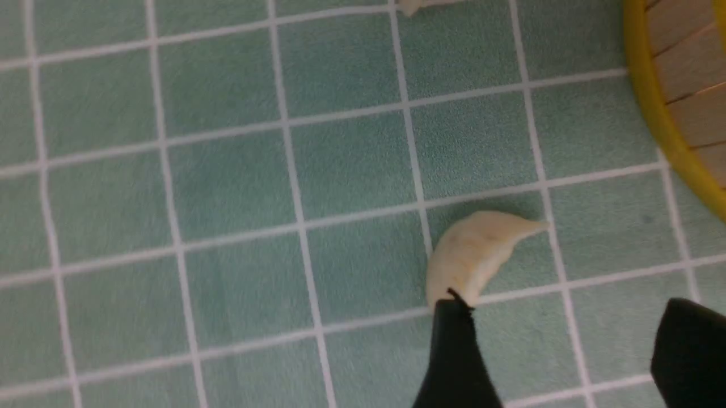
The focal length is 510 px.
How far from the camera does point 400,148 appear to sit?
20.2 centimetres

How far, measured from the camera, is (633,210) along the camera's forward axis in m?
0.199

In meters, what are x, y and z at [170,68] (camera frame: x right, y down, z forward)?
(-0.078, -0.057, 0.206)

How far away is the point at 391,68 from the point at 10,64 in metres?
0.153

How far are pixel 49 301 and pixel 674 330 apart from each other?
0.682 feet

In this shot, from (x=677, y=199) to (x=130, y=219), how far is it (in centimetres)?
21.2

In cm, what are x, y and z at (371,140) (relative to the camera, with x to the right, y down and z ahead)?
(0.2, -2.8, 20.3)

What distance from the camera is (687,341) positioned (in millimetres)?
106

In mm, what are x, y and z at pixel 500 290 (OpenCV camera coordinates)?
(51, 31, 196)

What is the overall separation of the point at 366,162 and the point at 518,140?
2.38 inches

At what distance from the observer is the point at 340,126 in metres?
0.203

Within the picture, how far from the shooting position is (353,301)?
0.197 m

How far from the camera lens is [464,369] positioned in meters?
0.083

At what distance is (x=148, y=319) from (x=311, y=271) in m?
0.065

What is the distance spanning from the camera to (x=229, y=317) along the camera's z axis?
0.197 m

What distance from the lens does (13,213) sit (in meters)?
0.201

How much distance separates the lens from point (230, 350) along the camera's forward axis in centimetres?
19.6

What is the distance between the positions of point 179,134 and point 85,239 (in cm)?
5.5
